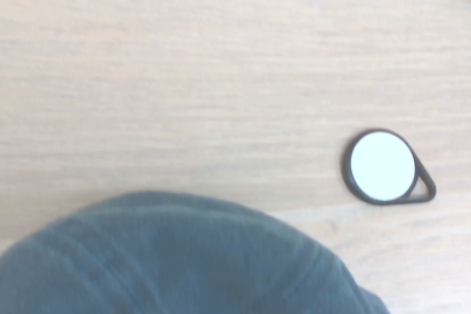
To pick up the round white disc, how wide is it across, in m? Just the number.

0.029

